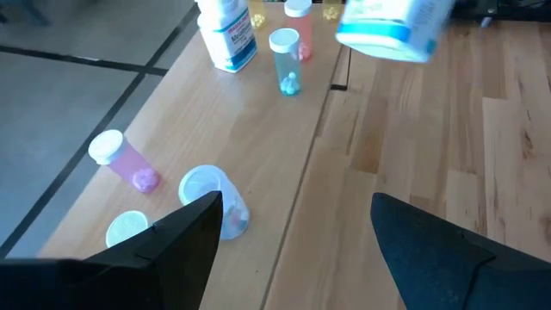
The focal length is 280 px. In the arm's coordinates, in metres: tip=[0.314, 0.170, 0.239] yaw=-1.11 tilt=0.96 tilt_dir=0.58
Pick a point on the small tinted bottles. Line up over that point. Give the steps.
Small tinted bottles: at (286, 58)
Going straight down, the gripper lands at: (324, 299)
Offset right in the image ≈ -0.012 m
Offset up in the image ≈ 0.169 m
Image right, in the arm's axes = (cos(yaw), sin(yaw)) = (cos(-1.11), sin(-1.11)) = (0.445, -0.896)
Image up, in the arm's axes = (-sin(yaw), cos(yaw)) = (0.896, 0.445)
Move = offset right × image right + offset up × image up = -0.012 × (0.445, -0.896) + 0.169 × (0.896, 0.445) = (0.146, 0.086) m
Goal = tip + move = (0.314, 0.170) + (0.146, 0.086) = (0.460, 0.256) m
Length of the move = √(0.146² + 0.086²) = 0.169 m
Lined up to begin with (within 0.02 m)? 0.169 ≥ 0.02, so no
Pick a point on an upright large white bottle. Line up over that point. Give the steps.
Upright large white bottle: at (225, 32)
Going straight down, the gripper lands at: (324, 299)
Offset right in the image ≈ -0.070 m
Offset up in the image ≈ 0.211 m
Image right, in the arm's axes = (cos(yaw), sin(yaw)) = (cos(-1.11), sin(-1.11)) = (0.445, -0.896)
Image up, in the arm's axes = (-sin(yaw), cos(yaw)) = (0.896, 0.445)
Move = offset right × image right + offset up × image up = -0.070 × (0.445, -0.896) + 0.211 × (0.896, 0.445) = (0.158, 0.157) m
Goal = tip + move = (0.314, 0.170) + (0.158, 0.157) = (0.472, 0.327) m
Length of the move = √(0.158² + 0.157²) = 0.223 m
Lined up to begin with (within 0.02 m)? 0.223 ≥ 0.02, so no
